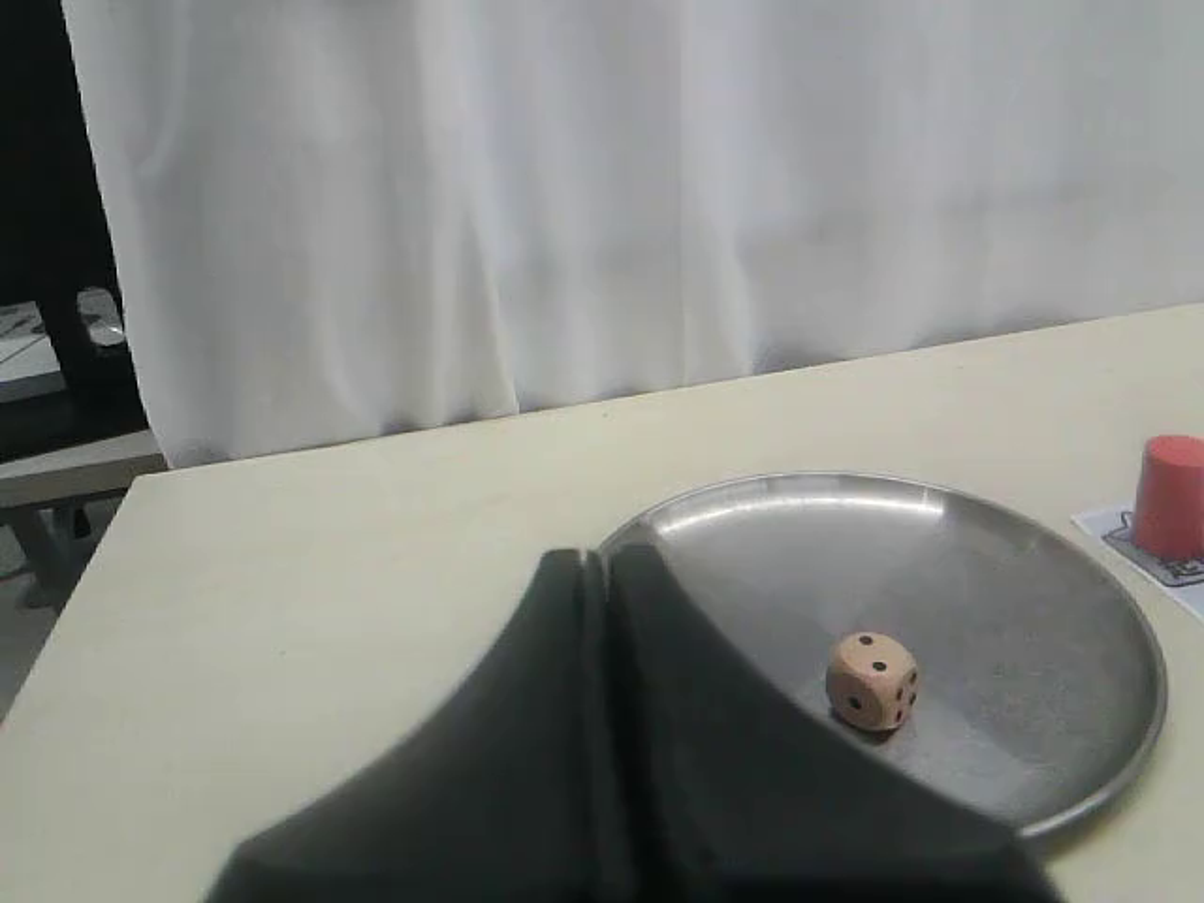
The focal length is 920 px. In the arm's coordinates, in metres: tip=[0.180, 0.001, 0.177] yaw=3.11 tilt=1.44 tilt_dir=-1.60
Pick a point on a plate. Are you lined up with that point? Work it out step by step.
Plate: at (1054, 800)
Where the gripper would land if it went straight down: below the image
Gap right in the image ~ 0.153 m
Gap up in the image ~ 0.140 m
Image right, in the arm's axes = (cos(yaw), sin(yaw)) = (cos(3.11), sin(3.11)) = (-1.000, 0.032)
Image up, in the arm's axes = (-sin(yaw), cos(yaw)) = (-0.032, -1.000)
Move = gap right * image right + gap up * image up = 0.153 * (-1.000, 0.032) + 0.140 * (-0.032, -1.000) = (-0.157, -0.135) m
New position = tip + move = (0.180, 0.001) + (-0.157, -0.135) = (0.023, -0.134) m
Distance to move = sqrt((-0.157)**2 + (-0.135)**2) = 0.207 m
Lined up (within 0.02 m)? 0.207 >= 0.02, so no
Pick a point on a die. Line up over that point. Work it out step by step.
Die: at (871, 681)
Where the gripper would land if it went straight down: below the image
Gap right in the image ~ 0.097 m
Gap up in the image ~ 0.183 m
Image right, in the arm's axes = (cos(yaw), sin(yaw)) = (cos(3.11), sin(3.11)) = (-1.000, 0.032)
Image up, in the arm's axes = (-sin(yaw), cos(yaw)) = (-0.032, -1.000)
Move = gap right * image right + gap up * image up = 0.097 * (-1.000, 0.032) + 0.183 * (-0.032, -1.000) = (-0.103, -0.180) m
New position = tip + move = (0.180, 0.001) + (-0.103, -0.180) = (0.077, -0.179) m
Distance to move = sqrt((-0.103)**2 + (-0.180)**2) = 0.207 m
Lined up to begin with (within 0.02 m)? 0.207 >= 0.02, so no
